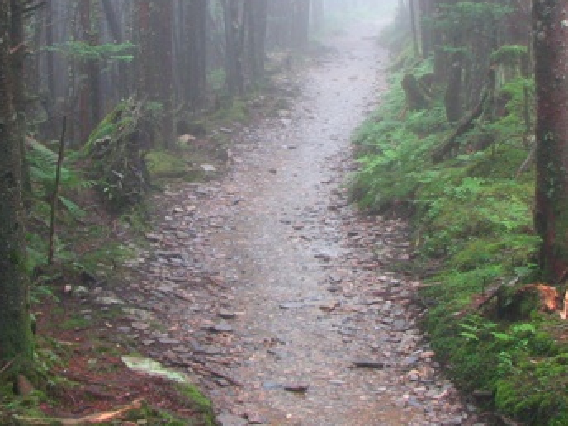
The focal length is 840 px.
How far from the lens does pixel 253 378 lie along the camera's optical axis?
8.09 meters

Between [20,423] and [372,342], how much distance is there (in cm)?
409

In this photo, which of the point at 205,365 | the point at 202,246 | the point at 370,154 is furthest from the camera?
the point at 370,154

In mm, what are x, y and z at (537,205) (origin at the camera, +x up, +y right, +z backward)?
(88, 2562, -8645)

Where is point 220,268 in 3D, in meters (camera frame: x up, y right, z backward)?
(-0.71, -0.85, -11.24)

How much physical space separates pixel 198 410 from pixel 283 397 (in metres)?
1.06

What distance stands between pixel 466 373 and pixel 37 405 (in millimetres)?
3678

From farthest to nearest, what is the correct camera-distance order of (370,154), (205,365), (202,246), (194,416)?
(370,154), (202,246), (205,365), (194,416)

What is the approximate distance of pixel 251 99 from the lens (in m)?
24.7

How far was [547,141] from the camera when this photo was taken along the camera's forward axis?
8.46 meters

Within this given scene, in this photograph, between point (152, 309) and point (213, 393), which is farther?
point (152, 309)

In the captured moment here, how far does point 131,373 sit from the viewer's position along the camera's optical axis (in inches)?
296

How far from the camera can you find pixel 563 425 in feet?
20.8

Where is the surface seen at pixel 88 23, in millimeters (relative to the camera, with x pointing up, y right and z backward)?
(3704, -3840, -16169)

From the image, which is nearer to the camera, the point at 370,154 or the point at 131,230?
the point at 131,230

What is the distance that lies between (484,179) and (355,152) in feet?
21.8

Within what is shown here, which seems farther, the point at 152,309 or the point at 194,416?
the point at 152,309

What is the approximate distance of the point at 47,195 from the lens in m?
11.2

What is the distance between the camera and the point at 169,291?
401 inches

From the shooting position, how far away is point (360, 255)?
11.9 metres

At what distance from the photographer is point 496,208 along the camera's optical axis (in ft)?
35.3

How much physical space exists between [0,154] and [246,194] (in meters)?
8.87

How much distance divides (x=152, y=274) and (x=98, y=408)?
4047 millimetres
